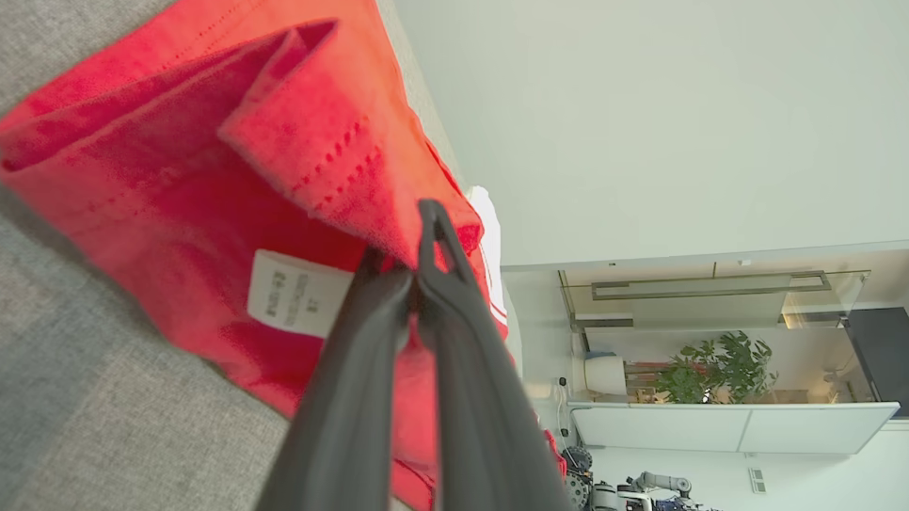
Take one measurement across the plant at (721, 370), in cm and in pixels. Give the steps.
Physical size: about 90.4 cm
Opposite edges: (658, 384), (768, 360)
Size in pixels = sqrt((768 - 658)^2 + (384 - 360)^2) = 113 px
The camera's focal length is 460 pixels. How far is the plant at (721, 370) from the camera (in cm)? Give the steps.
Depth = focal length * physical size / size in pixels = 460 * 90.4 / 113 = 368.0 cm
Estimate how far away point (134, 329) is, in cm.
11.6
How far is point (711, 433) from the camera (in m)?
2.81
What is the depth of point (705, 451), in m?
2.95
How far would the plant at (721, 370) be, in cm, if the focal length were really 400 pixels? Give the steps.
Depth = focal length * physical size / size in pixels = 400 * 90.4 / 113 = 320.0 cm
